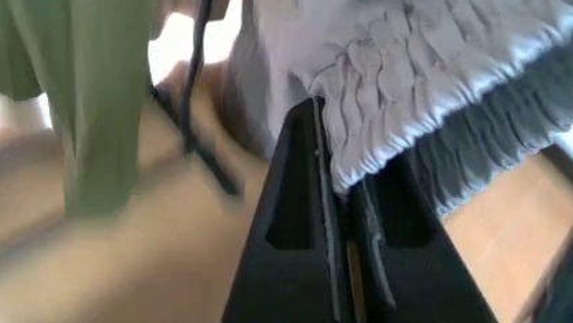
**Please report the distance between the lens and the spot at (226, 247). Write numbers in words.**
eighty-two centimetres

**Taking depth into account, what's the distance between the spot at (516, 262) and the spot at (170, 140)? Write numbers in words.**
seventy-eight centimetres

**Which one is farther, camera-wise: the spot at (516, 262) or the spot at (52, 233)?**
the spot at (516, 262)

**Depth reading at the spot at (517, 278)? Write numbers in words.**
ninety-six centimetres

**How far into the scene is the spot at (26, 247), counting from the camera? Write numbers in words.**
seventy centimetres

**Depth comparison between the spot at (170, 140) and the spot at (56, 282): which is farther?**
the spot at (170, 140)

